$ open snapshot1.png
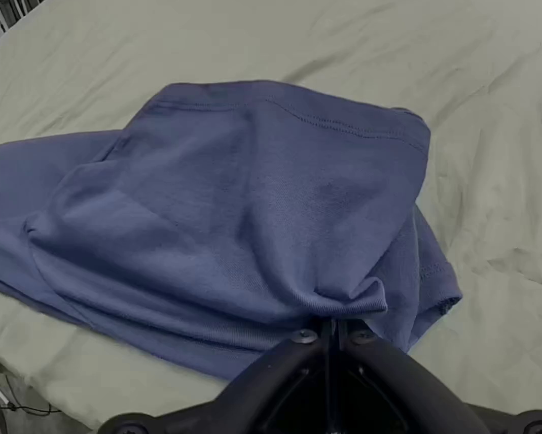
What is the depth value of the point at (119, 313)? The camera is 14.9 cm from the point at (119, 313).
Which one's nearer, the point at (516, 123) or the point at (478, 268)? It's the point at (478, 268).
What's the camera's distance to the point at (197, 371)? 13.5 cm from the camera.
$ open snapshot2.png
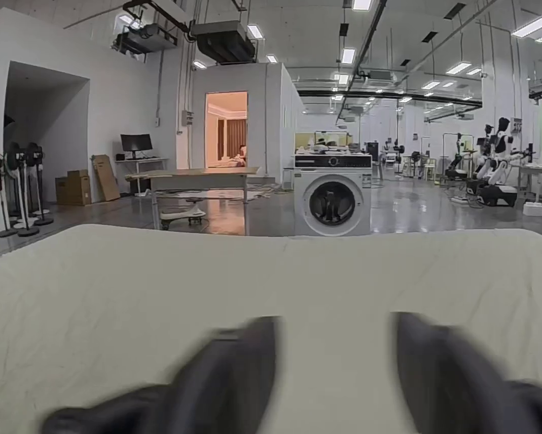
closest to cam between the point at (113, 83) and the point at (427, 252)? The point at (427, 252), by the look of it.
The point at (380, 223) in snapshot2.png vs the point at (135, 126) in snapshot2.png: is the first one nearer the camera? yes
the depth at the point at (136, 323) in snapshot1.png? The point at (136, 323) in snapshot1.png sits about 14.8 cm away.
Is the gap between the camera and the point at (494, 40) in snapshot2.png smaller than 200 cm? no
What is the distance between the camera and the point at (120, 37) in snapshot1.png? I'd estimate 31.2 cm.
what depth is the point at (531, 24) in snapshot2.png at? Roughly 269.3 cm.
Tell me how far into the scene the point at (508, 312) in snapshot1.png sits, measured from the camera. Close to 11.0 cm.
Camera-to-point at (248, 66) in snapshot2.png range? Depth: 652.3 cm.
